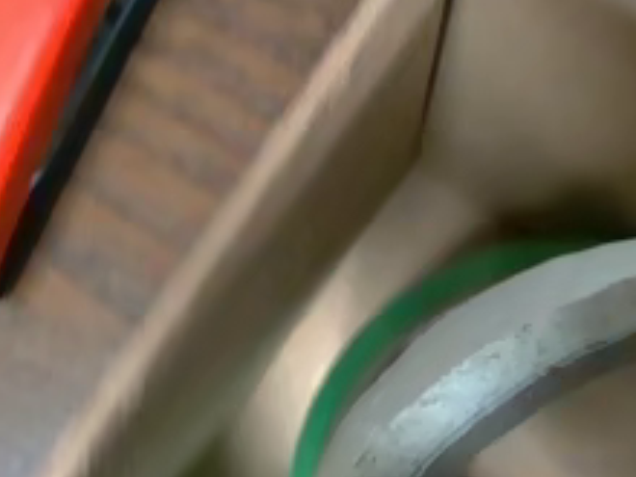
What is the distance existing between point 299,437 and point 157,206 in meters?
0.059

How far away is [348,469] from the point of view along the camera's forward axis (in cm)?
7.9

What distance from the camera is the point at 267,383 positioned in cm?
19.8

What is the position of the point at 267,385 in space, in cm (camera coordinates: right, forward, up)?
(-1.1, 19.7, -3.1)

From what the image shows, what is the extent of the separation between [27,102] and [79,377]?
0.202ft

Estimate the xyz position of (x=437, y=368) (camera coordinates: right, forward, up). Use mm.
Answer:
(11, 82, -11)

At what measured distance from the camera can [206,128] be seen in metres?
0.207

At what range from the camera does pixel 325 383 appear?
194mm

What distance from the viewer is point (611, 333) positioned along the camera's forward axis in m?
0.077

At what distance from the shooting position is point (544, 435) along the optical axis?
0.631 feet

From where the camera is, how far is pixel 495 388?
7.7 centimetres

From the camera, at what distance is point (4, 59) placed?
170mm

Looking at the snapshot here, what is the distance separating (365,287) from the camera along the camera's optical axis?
7.80 inches

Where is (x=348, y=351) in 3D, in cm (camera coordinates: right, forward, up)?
(0.6, 19.3, -2.3)
